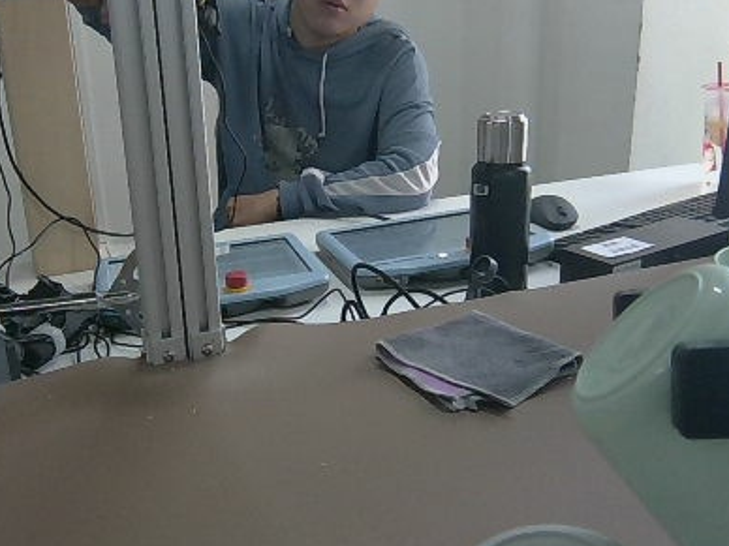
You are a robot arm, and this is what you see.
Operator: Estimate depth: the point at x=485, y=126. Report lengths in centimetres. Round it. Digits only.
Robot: 104
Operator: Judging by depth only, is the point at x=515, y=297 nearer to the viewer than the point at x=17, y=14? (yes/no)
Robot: yes
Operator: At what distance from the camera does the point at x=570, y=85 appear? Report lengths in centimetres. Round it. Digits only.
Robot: 254
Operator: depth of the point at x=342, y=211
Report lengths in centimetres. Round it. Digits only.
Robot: 151
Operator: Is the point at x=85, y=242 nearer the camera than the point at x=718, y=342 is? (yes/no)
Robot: no
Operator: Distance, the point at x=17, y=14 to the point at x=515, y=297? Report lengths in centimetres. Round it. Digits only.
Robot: 77
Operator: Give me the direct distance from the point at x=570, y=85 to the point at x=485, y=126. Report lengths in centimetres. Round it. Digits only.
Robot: 161
